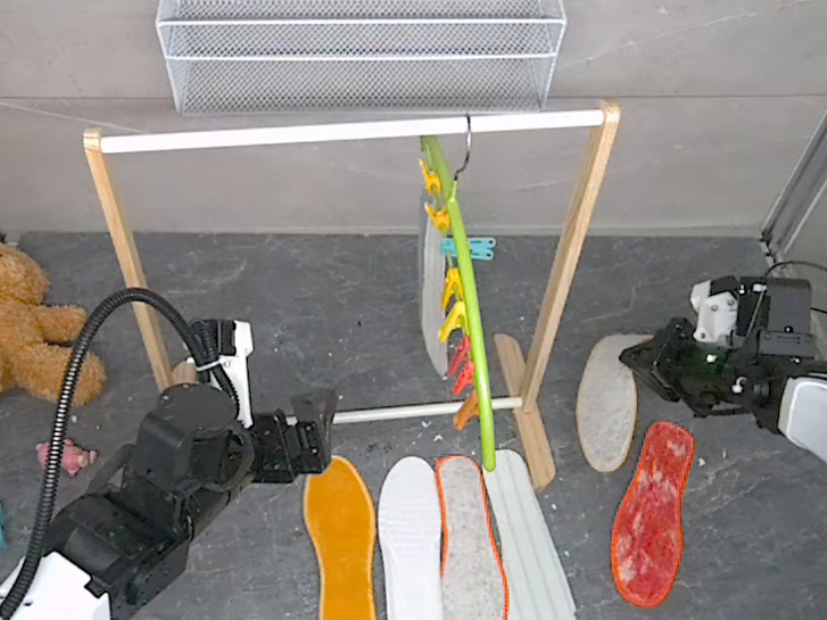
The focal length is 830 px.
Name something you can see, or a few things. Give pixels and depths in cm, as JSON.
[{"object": "red orange-edged insole", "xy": [650, 520], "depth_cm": 94.6}, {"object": "white foam insole", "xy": [414, 563], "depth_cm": 90.6}, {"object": "yellow fuzzy insole", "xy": [341, 525], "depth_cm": 94.2}, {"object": "white wire mesh basket", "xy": [259, 52], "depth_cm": 95.1}]
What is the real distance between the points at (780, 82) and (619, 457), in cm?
54.9
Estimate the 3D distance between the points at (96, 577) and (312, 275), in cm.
69.8
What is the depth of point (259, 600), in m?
0.893
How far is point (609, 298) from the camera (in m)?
1.162
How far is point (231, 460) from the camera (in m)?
0.620
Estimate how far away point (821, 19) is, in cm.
100.5
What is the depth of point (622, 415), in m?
0.916
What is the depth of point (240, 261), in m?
1.207
